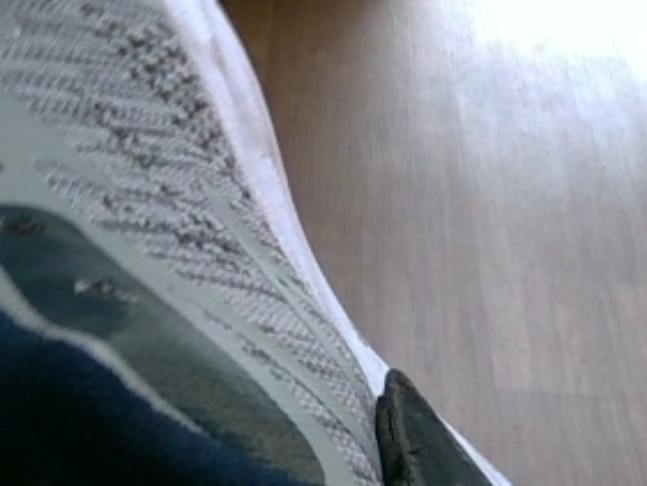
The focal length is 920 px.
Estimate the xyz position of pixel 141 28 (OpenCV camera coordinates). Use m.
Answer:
(-0.028, -0.032, 0.136)

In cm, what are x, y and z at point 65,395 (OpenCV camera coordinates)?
(-1.9, 1.1, 6.9)

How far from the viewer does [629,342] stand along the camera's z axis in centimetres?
78.4

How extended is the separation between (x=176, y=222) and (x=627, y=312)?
0.757m

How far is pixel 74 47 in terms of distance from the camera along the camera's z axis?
0.130m

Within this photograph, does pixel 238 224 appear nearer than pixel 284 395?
No

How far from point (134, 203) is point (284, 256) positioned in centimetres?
1.9

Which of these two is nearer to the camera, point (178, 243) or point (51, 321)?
point (51, 321)

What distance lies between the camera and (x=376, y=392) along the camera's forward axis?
91mm

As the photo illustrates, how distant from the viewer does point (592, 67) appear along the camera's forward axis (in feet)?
3.527

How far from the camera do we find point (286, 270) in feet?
0.346

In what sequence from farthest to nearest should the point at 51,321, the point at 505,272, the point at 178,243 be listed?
the point at 505,272, the point at 178,243, the point at 51,321

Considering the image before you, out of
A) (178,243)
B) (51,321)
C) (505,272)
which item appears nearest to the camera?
(51,321)

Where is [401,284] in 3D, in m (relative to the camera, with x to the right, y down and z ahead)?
(0.066, 0.035, 0.789)

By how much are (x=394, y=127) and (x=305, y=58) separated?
142 millimetres

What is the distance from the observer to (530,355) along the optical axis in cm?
75.8

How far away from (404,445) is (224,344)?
0.018 meters

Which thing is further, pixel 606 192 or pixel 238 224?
pixel 606 192

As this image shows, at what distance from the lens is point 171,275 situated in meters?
0.093

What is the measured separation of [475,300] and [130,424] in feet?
2.415

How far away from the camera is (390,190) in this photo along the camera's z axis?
86.6 cm

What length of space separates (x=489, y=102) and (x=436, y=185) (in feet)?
0.532

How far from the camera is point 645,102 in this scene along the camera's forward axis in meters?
1.043
